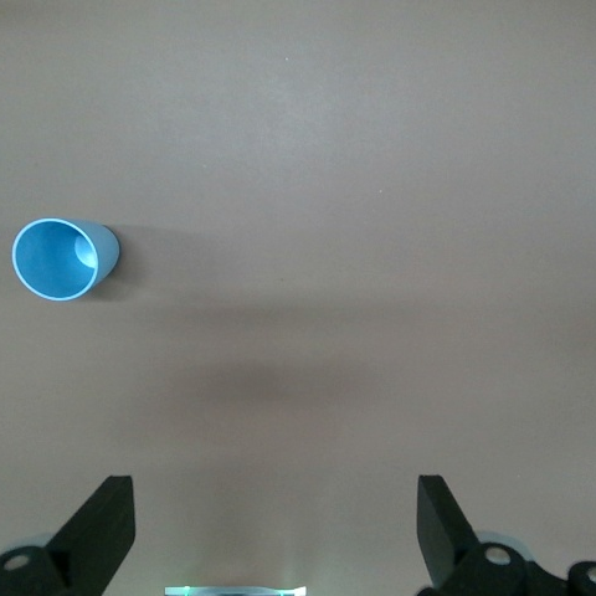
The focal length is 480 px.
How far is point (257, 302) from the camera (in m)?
0.58
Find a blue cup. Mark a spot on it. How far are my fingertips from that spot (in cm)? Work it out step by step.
Where the fingertips would meet: at (277, 485), depth ≈ 16.4 cm
Blue cup: at (62, 260), depth ≈ 52.3 cm
Ahead = object depth − fingertip depth = 52.3 − 16.4 = 35.9 cm
Right of the fingertips ≈ -25.8 cm
Down from the fingertips ≈ -10.9 cm
Total distance = √(ahead² + right² + down²) = √(35.9² + (-25.8)² + (-10.9)²) = 45.5 cm
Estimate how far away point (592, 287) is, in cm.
60.0
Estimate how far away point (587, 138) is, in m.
0.55
